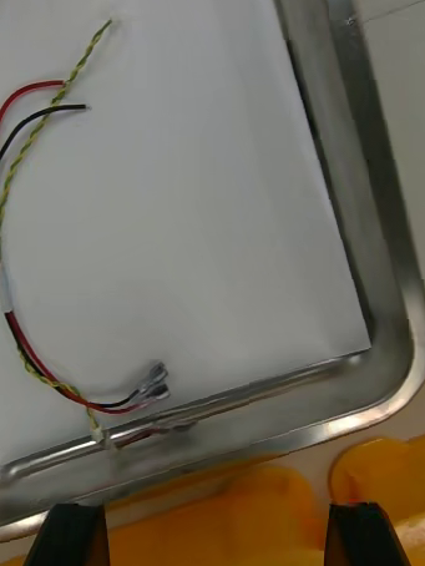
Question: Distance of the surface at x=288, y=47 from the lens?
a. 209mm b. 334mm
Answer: a.

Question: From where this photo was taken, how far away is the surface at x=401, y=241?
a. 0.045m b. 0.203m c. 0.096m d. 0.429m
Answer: b.

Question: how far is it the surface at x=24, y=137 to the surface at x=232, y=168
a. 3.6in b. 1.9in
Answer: a.

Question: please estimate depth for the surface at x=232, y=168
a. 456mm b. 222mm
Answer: b.

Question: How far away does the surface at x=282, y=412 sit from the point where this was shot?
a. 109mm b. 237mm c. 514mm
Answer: b.

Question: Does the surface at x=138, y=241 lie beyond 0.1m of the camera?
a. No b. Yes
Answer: b.

